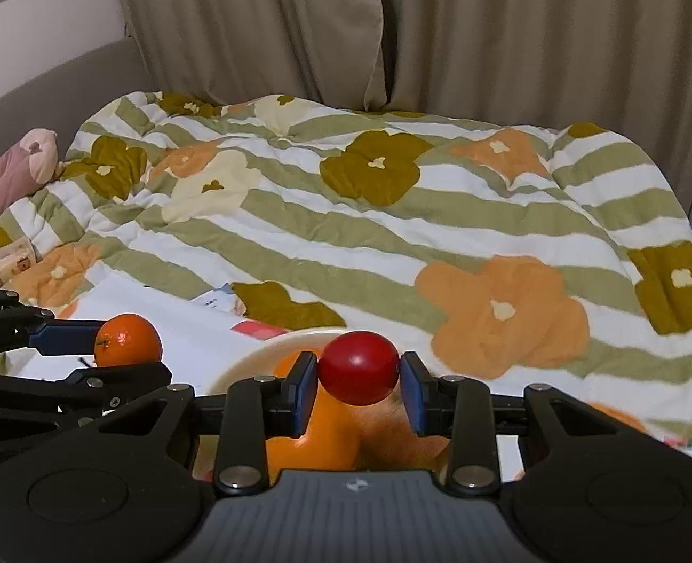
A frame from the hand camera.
Q1. quick q: the mandarin near x=127, y=338 under 0.09 m from the cam?
A1. no

Q2. How far away from the viewer does pixel x=381, y=68 sit?
A2. 0.987 m

Q3. Camera-to-red tomato-like fruit near x=358, y=366 range?
A3. 0.135 m

Q4. In three-dimensional space, how far apart are the striped floral quilt near x=403, y=216 and the mandarin near x=127, y=338?
A4. 0.657 m

Q5. How do pixel x=265, y=39 and the striped floral quilt near x=403, y=216 compare, which is closer to the camera?
A5. the striped floral quilt near x=403, y=216

Q6. Estimate how far from the lens pixel x=582, y=212 is.
A6. 0.657 m

Q7. For this image, determine the depth of pixel x=208, y=212.
A7. 0.847 m

Q8. Give the depth of pixel x=347, y=458 relative to the camera.
A8. 0.200 m

